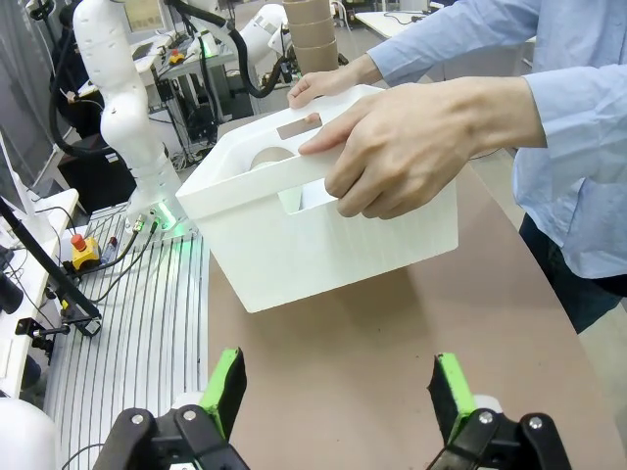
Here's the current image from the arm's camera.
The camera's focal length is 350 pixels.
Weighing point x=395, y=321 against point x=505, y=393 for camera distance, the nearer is point x=505, y=393.
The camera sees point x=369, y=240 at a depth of 38.6 cm.
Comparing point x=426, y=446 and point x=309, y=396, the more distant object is point x=309, y=396.
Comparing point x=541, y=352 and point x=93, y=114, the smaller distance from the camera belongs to point x=541, y=352.
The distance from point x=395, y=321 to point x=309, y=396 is 17.6 cm.
